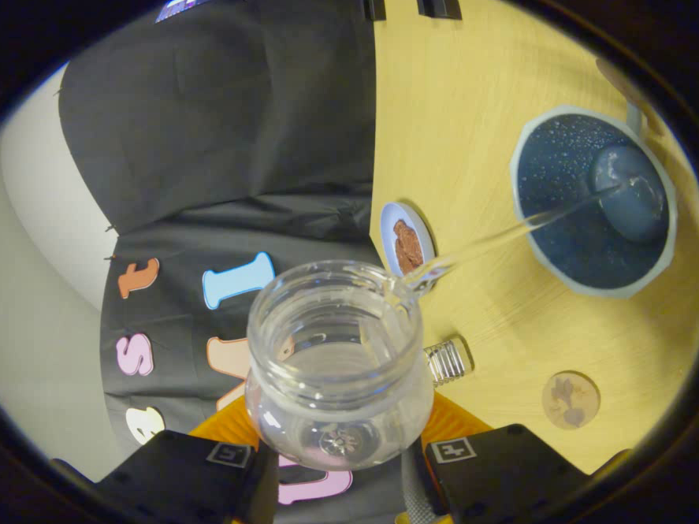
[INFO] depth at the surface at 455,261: 0.374 meters
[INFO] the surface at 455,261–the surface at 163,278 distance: 1.233 meters
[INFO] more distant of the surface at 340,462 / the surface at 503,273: the surface at 503,273
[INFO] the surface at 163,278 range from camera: 1.011 meters
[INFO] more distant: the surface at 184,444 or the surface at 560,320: the surface at 560,320
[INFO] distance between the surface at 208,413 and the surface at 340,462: 0.866 meters
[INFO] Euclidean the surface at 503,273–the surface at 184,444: 0.337 meters
